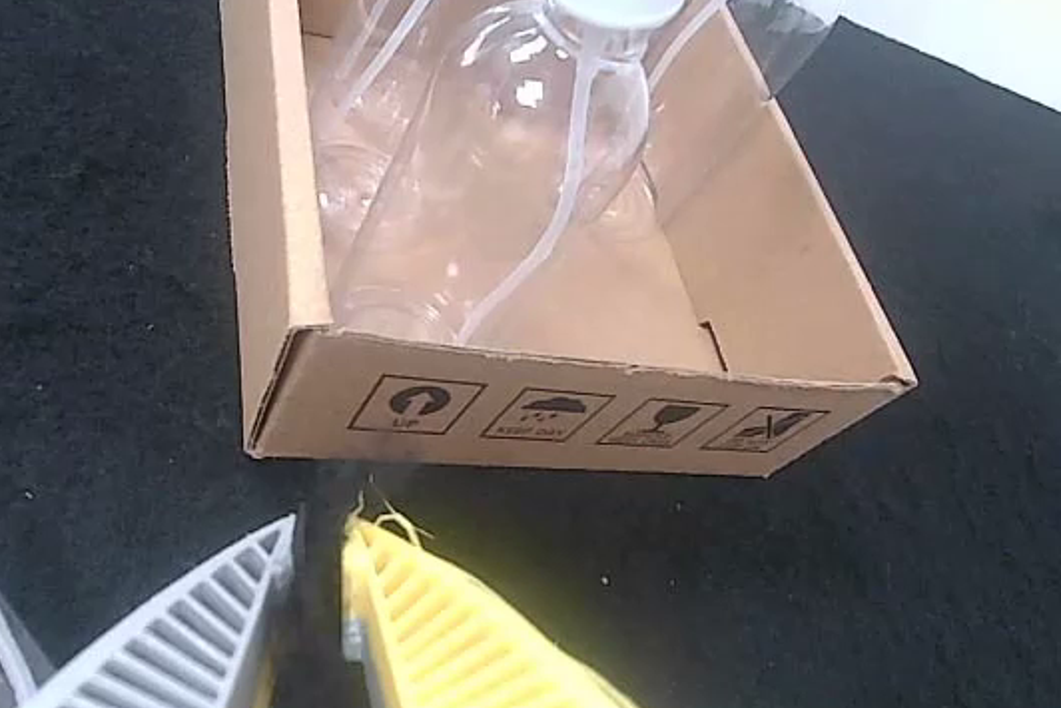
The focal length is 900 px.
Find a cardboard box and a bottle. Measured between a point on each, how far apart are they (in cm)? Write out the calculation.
Cardboard box: pixel (764, 348), depth ≈ 26.0 cm
Bottle: pixel (519, 148), depth ≈ 16.9 cm
Difference in the image plane ≈ 8.9 cm
Depth difference = 26.0 − 16.9 = 9.1 cm
Total distance = √(difference in the image plane² + depth difference²) = √(8.9² + 9.1²) = 12.7 cm
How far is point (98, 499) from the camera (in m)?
0.191
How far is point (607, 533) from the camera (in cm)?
23.2
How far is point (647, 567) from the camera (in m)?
0.231
